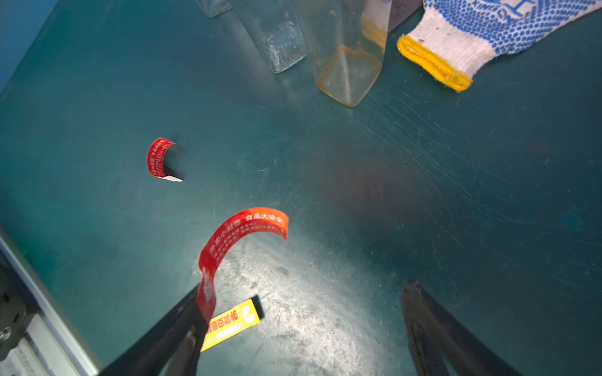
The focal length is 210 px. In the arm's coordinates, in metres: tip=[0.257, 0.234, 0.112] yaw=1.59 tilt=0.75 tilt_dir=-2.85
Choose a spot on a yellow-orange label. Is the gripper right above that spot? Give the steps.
Yellow-orange label: pixel (232, 321)
Where the gripper would land: (329, 265)
Offset right in the image ≈ -0.095 m
Offset up in the image ≈ -0.051 m
Image right, in the arm's axes = (cos(yaw), sin(yaw)) = (cos(1.59), sin(1.59)) = (-0.019, 1.000)
Image up, in the arm's axes = (-sin(yaw), cos(yaw)) = (-1.000, -0.019)
Move = offset right × image right + offset up × image up = -0.095 × (-0.019, 1.000) + (-0.051) × (-1.000, -0.019) = (0.053, -0.094) m
Goal = tip + move = (0.257, 0.234) + (0.053, -0.094) = (0.310, 0.140) m
Distance to move = √(0.053² + (-0.094)²) = 0.108 m
Lined up (within 0.02 m)? 0.108 ≥ 0.02, so no
